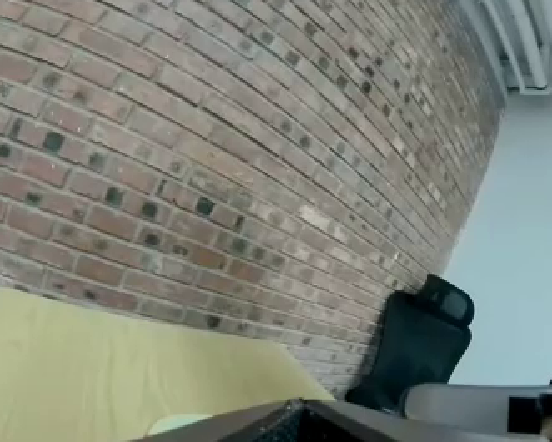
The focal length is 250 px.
Less than 200 cm between the lens and point <324, 362>?
A: Yes
B: No
=> A: Yes
camera-to-point <387, 114> minus camera-to-point <499, 412>?
A: 81.6 cm
B: 57.2 cm
=> A: 81.6 cm
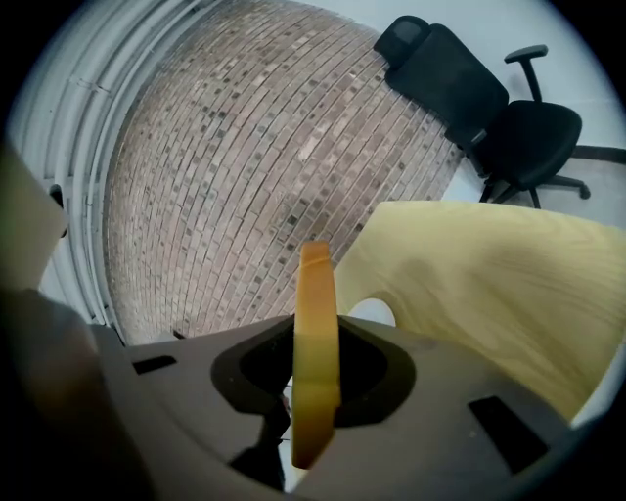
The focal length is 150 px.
Less than 48 cm between the lens and the plate @ <379, 311>?
A: Yes
B: No
=> A: Yes
camera-to-point <277, 304> minus camera-to-point <259, 159>?
A: 24.6 cm
B: 36.0 cm
C: 52.8 cm
=> A: 24.6 cm
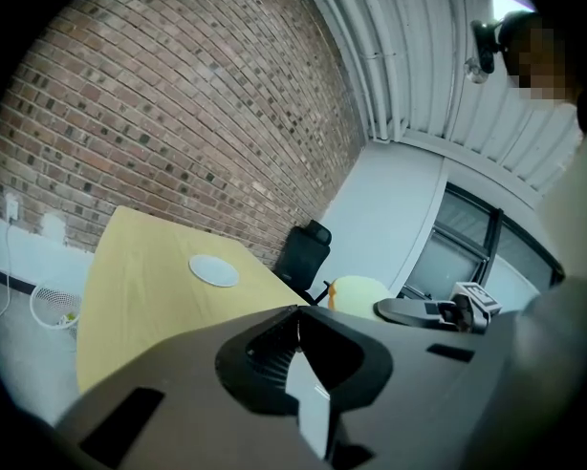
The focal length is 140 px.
Less than 7.4 cm between the lens and the bread @ <360, 296>?
A: Yes
B: No
=> B: No
camera-to-point <319, 204> minus camera-to-point <244, 291>?
A: 123.6 cm
B: 177.8 cm
=> A: 123.6 cm
